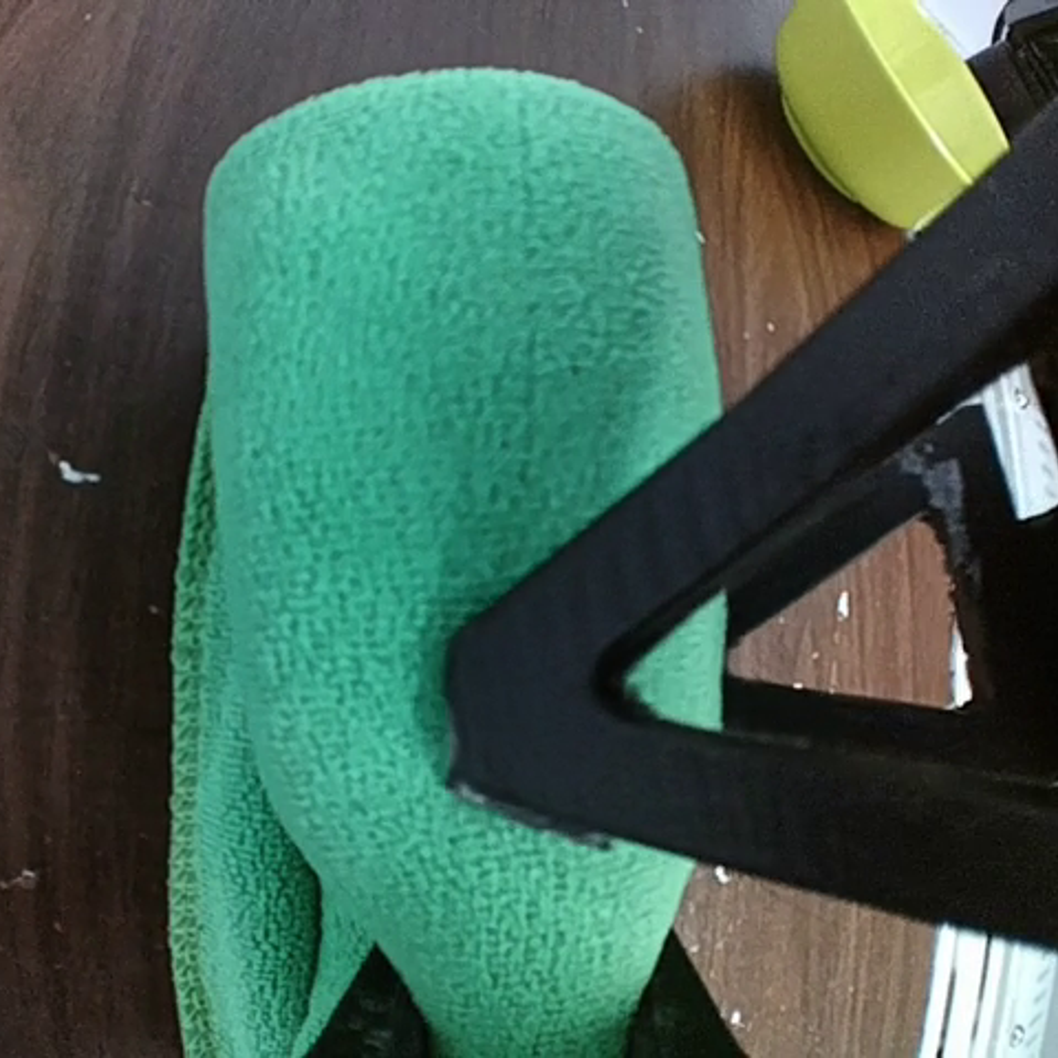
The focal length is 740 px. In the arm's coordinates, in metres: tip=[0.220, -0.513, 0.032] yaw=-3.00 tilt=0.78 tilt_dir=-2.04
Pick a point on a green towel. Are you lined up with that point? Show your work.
Green towel: at (461, 347)
Going straight down, the gripper lands at: (524, 935)
Gap right in the picture ≈ -0.026 m
Gap up in the picture ≈ 0.063 m
Picture right, in the arm's axes = (cos(yaw), sin(yaw)) = (cos(-3.00), sin(-3.00)) = (-0.990, -0.141)
Picture up, in the arm's axes = (-sin(yaw), cos(yaw)) = (0.141, -0.990)
Move = gap right × picture right + gap up × picture up = -0.026 × (-0.990, -0.141) + 0.063 × (0.141, -0.990) = (0.035, -0.059) m
Goal = tip + move = (0.220, -0.513) + (0.035, -0.059) = (0.255, -0.572) m
Distance to move = √(0.035² + (-0.059)²) = 0.069 m
Lined up (within 0.02 m)? 0.069 ≥ 0.02, so no
